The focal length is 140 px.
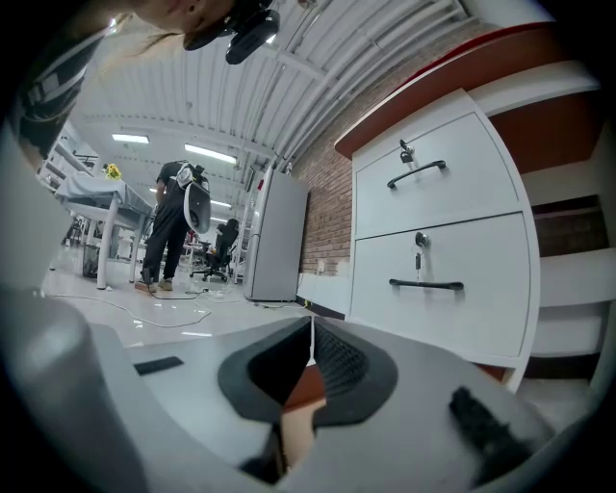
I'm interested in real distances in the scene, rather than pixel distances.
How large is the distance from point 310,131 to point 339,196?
146.1 cm

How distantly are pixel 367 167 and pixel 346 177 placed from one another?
1.069 metres

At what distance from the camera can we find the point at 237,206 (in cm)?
458.7

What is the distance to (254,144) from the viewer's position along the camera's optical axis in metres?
2.656

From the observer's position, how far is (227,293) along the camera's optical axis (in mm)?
1537

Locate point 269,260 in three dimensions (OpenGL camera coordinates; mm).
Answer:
(-446, -167, -1462)

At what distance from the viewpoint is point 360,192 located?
13.17 inches

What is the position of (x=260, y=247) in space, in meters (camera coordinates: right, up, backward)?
(-0.525, -0.036, -1.425)

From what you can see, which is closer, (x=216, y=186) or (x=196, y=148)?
(x=196, y=148)

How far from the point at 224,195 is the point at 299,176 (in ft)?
11.052

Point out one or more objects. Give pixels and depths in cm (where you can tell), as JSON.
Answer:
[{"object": "brick wall", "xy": [322, 226], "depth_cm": 148.4}, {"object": "person", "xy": [173, 226]}, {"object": "office chair", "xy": [226, 251], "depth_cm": 236.2}, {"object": "table", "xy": [101, 202]}]

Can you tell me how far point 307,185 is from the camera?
1.827 meters

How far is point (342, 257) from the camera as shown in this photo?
1.159m

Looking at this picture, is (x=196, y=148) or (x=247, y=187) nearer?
(x=196, y=148)

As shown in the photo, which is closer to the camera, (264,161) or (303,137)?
(303,137)

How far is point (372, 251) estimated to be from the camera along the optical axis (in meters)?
0.277

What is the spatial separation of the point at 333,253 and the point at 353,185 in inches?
37.04

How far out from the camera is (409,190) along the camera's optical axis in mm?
224
